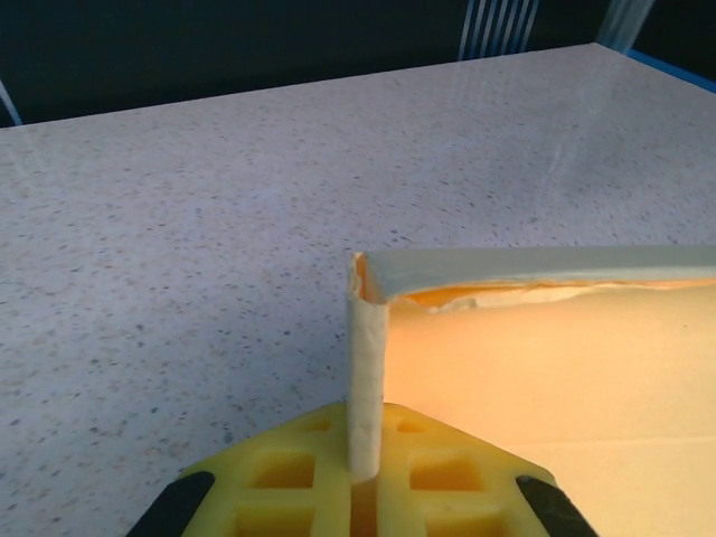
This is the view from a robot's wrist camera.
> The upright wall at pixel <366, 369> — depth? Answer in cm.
6.1 centimetres
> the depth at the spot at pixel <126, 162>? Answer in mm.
347 millimetres
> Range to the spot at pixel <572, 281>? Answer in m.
0.074 metres
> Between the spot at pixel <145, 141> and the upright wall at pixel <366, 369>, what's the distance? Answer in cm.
37.9 centimetres
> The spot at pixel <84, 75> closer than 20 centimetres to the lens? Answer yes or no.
no
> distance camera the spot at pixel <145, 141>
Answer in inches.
14.6 inches
